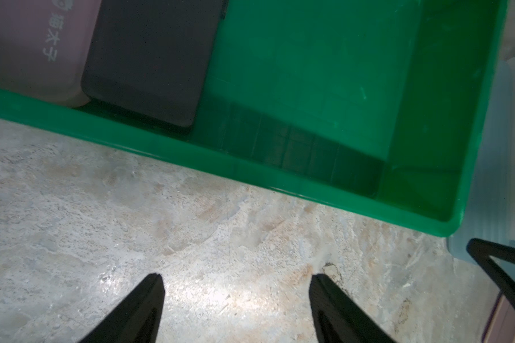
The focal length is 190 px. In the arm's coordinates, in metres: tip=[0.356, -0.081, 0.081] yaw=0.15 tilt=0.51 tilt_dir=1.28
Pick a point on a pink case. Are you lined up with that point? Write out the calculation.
Pink case: pixel (27, 38)
Going straight down, the gripper lands at: (218, 234)
Offset right in the image ≈ -0.112 m
Offset up in the image ≈ 0.122 m
Image right, in the arm's axes = (cos(yaw), sin(yaw)) = (cos(0.15), sin(0.15)) = (0.989, 0.149)
Image up, in the arm's axes = (-sin(yaw), cos(yaw)) = (-0.149, 0.989)
Move = offset right * image right + offset up * image up = -0.112 * (0.989, 0.149) + 0.122 * (-0.149, 0.989) = (-0.129, 0.104) m
New position = tip + move = (0.356, -0.081) + (-0.129, 0.104) = (0.227, 0.023) m
Distance to move = sqrt((-0.129)^2 + 0.104^2) = 0.166 m
Lined up (within 0.02 m)? 0.166 >= 0.02, so no
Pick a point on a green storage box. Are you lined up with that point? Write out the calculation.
Green storage box: pixel (340, 115)
Going straight down, the gripper lands at: (218, 234)
Offset right in the image ≈ 0.117 m
Offset up in the image ≈ 0.101 m
Image right, in the arm's axes = (cos(yaw), sin(yaw)) = (cos(0.15), sin(0.15)) = (0.989, 0.149)
Image up, in the arm's axes = (-sin(yaw), cos(yaw)) = (-0.149, 0.989)
Move = offset right * image right + offset up * image up = 0.117 * (0.989, 0.149) + 0.101 * (-0.149, 0.989) = (0.101, 0.117) m
New position = tip + move = (0.356, -0.081) + (0.101, 0.117) = (0.457, 0.036) m
Distance to move = sqrt(0.101^2 + 0.117^2) = 0.155 m
Lined up (within 0.02 m)? 0.155 >= 0.02, so no
